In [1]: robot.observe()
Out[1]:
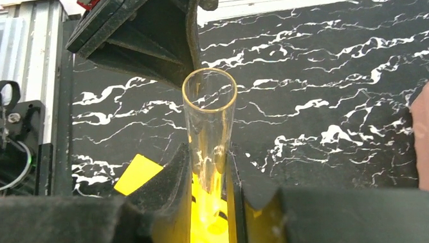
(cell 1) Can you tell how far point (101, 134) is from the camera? 38.5 cm
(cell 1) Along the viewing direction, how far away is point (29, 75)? 43.3 cm
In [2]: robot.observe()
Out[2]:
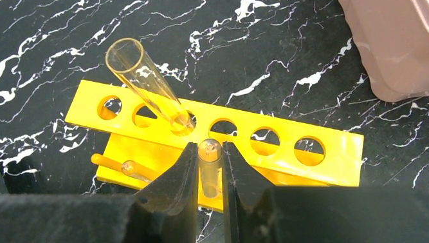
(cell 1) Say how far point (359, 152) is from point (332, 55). 17.3 cm
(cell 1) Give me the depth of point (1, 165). 31.1 cm
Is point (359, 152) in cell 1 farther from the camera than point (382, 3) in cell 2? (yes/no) Yes
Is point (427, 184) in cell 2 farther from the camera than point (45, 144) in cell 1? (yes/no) No
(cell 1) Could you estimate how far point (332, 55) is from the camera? 46.1 cm
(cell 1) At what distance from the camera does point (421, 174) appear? 35.2 cm
